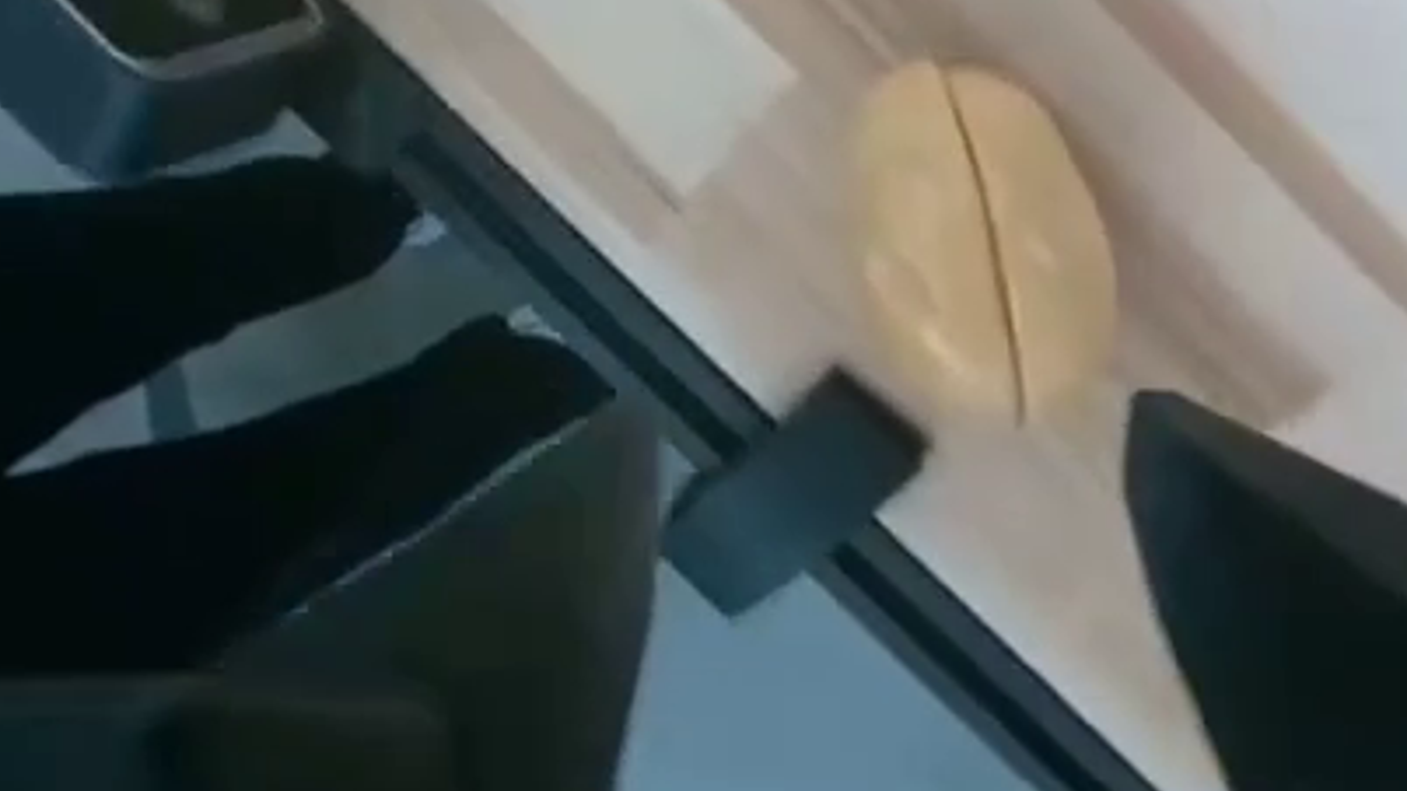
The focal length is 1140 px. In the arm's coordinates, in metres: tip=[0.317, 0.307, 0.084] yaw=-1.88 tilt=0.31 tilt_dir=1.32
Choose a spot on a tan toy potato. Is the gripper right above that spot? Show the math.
Tan toy potato: pixel (988, 274)
Going straight down, the gripper lands at: (986, 239)
Gap right in the picture ≈ 0.001 m
Gap up in the picture ≈ -0.005 m
Picture right, in the arm's axes = (cos(yaw), sin(yaw)) = (cos(-1.88), sin(-1.88)) = (-0.304, -0.953)
Picture up, in the arm's axes = (-sin(yaw), cos(yaw)) = (0.953, -0.304)
Move = gap right * picture right + gap up * picture up = 0.001 * (-0.304, -0.953) + (-0.005) * (0.953, -0.304) = (-0.005, 0.001) m
Goal = tip + move = (0.317, 0.307) + (-0.005, 0.001) = (0.312, 0.308) m
Length of the move = sqrt((-0.005)^2 + 0.001^2) = 0.005 m
Lined up (within 0.02 m)? 0.005 < 0.02, so yes
